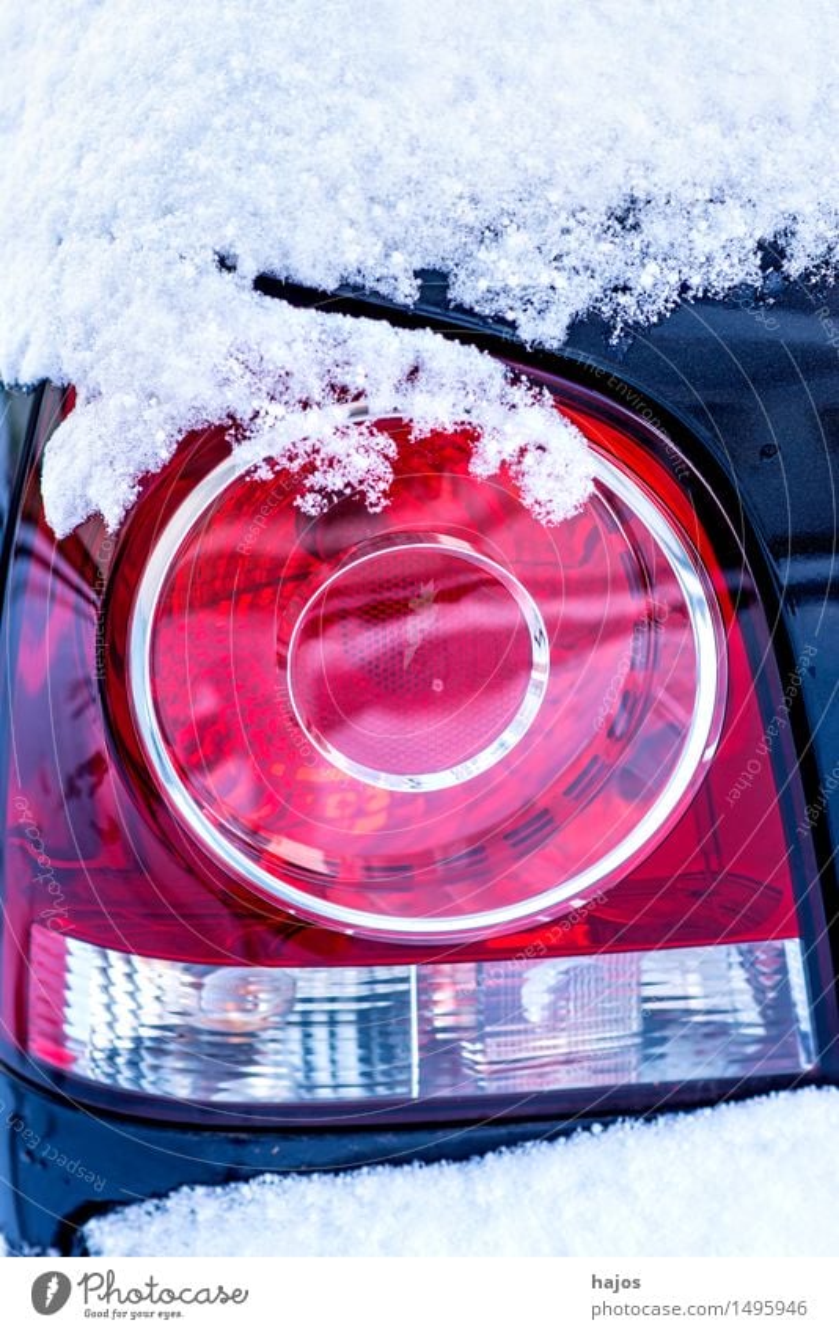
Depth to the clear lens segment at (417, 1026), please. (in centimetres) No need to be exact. 46 cm
